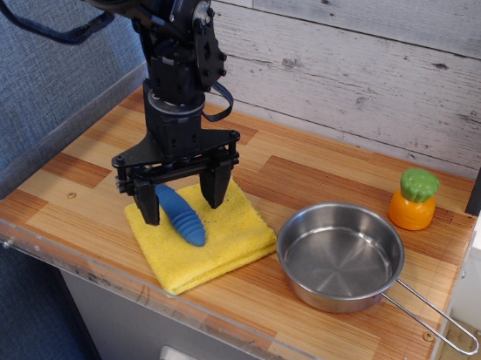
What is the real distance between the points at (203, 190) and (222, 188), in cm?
3.1
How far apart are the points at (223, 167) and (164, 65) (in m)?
0.103
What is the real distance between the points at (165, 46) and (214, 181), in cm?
12.0
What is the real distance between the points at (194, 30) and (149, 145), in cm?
11.1
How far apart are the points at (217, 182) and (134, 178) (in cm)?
6.9
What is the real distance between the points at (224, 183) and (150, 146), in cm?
6.9
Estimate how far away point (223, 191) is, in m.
0.447
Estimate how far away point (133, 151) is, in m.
0.399
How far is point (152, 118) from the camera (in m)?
0.400
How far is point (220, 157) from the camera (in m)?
0.427
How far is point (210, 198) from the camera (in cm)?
45.8
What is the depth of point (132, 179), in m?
0.403
